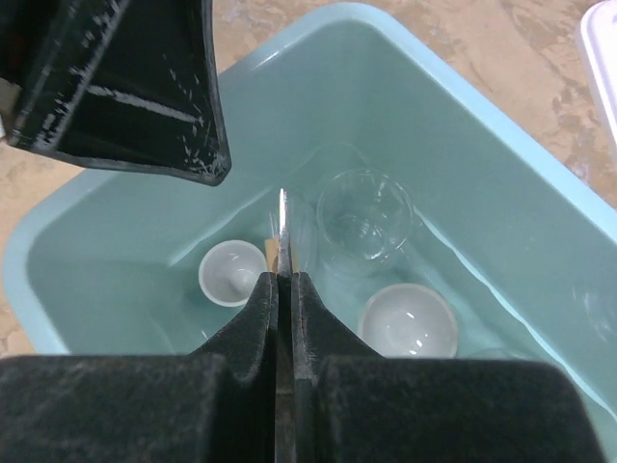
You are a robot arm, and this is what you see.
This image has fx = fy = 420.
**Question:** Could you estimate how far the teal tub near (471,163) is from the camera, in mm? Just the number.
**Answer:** 205

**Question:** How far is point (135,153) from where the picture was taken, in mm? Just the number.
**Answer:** 141

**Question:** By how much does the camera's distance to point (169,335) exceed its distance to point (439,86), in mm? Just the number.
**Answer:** 78

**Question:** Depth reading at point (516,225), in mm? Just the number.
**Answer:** 209

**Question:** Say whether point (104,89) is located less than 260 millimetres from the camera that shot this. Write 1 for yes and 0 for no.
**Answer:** 1

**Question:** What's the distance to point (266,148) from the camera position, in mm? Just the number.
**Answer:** 245

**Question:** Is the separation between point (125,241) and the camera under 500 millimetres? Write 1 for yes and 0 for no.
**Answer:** 1

